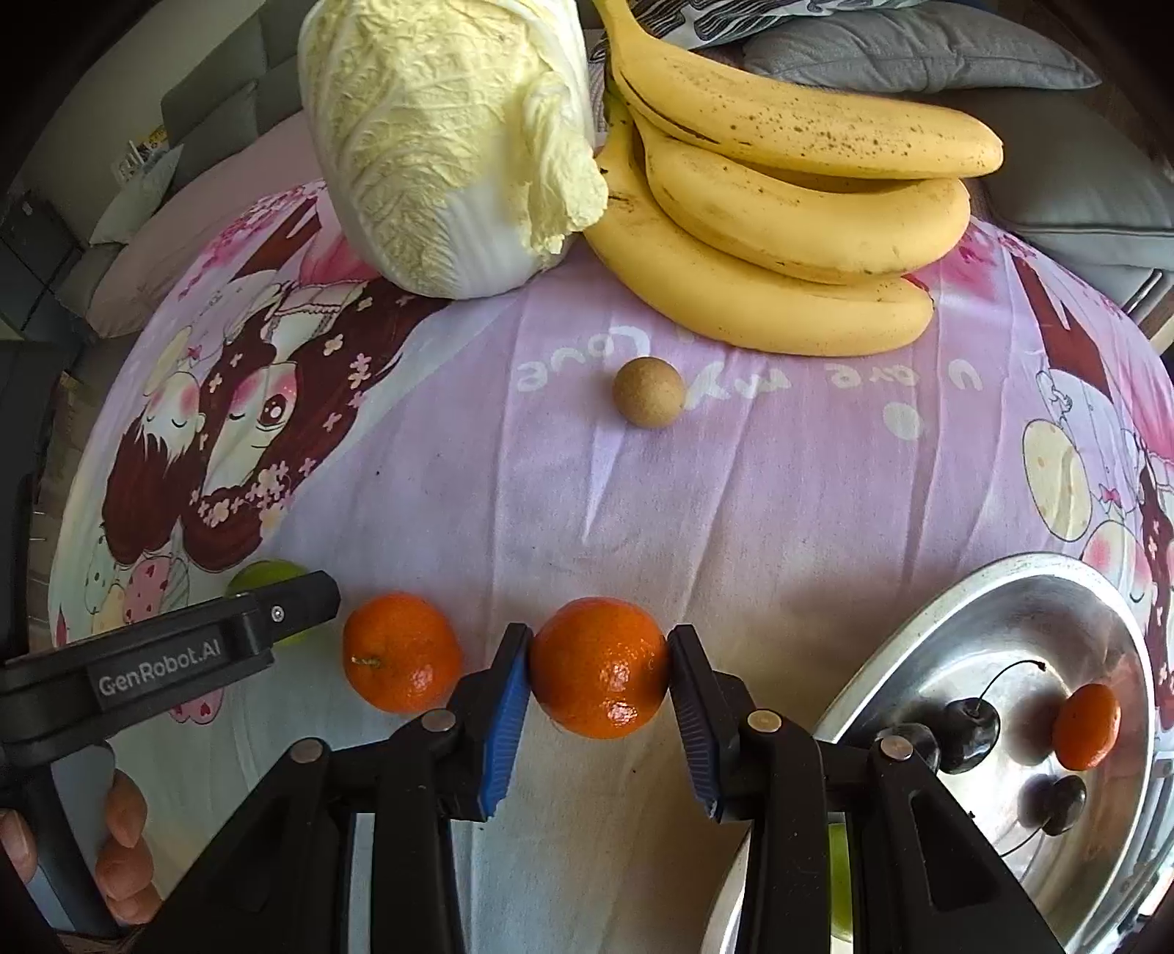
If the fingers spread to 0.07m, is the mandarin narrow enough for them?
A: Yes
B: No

A

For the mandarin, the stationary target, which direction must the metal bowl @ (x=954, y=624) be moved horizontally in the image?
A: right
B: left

B

